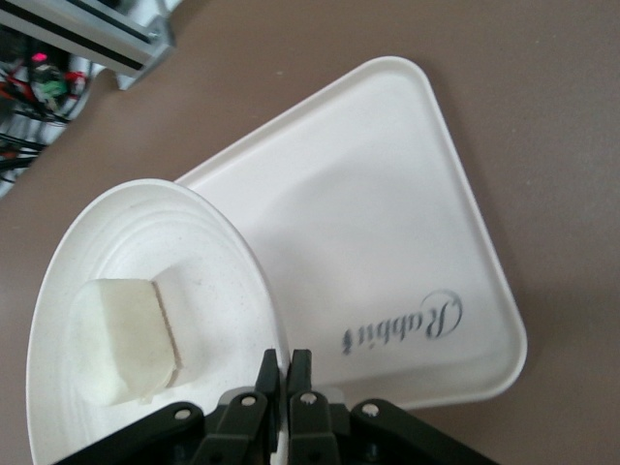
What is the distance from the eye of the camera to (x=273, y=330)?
0.147 meters

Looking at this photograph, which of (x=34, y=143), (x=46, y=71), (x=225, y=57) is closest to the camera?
(x=225, y=57)

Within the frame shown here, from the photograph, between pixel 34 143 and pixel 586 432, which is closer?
pixel 586 432

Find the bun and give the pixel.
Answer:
[126,339]

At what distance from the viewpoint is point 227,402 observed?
124mm

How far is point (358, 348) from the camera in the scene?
0.874 feet

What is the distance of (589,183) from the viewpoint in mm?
204

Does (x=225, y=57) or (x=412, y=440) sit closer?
(x=412, y=440)

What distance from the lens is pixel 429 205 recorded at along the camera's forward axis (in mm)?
246

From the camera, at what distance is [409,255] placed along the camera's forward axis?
251mm

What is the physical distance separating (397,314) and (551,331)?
8.9 cm

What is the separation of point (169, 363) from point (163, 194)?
0.088m

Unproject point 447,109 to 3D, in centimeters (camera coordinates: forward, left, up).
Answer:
(24.5, -8.8, 8.1)

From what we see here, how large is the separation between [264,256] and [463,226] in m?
0.157

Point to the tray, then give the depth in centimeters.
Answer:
[377,242], 26.3 centimeters

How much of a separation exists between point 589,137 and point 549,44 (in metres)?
0.060

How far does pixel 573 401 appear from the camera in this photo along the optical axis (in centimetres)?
20.5

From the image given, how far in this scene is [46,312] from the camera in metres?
0.217

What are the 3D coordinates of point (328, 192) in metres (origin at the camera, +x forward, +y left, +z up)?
(0.284, -0.012, 0.032)
